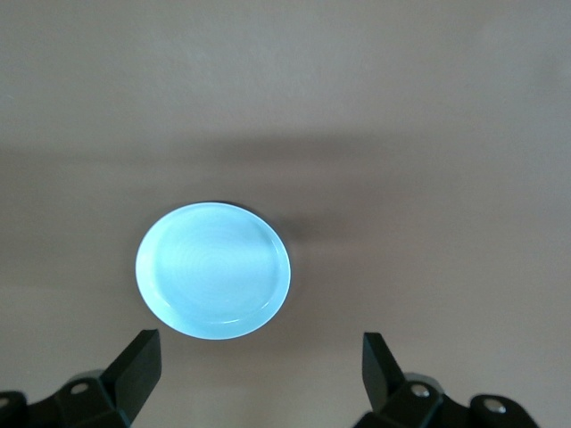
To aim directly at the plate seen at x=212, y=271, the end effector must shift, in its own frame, down.
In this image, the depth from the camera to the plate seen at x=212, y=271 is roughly 0.435m.
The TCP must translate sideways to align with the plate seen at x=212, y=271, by 0.081m to the left.
